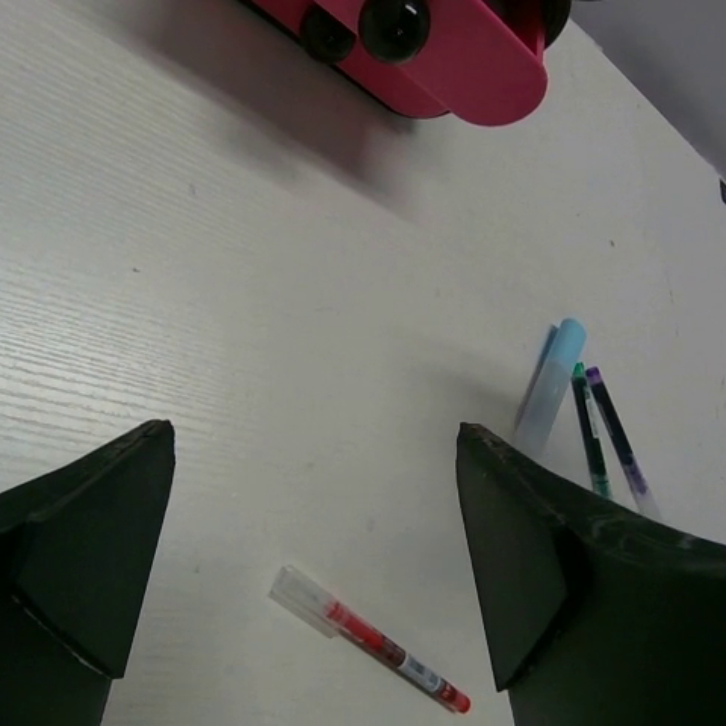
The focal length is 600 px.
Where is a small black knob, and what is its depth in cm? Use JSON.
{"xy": [394, 26], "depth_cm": 24.5}
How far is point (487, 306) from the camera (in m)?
0.41
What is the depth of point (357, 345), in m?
0.33
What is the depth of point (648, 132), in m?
0.63
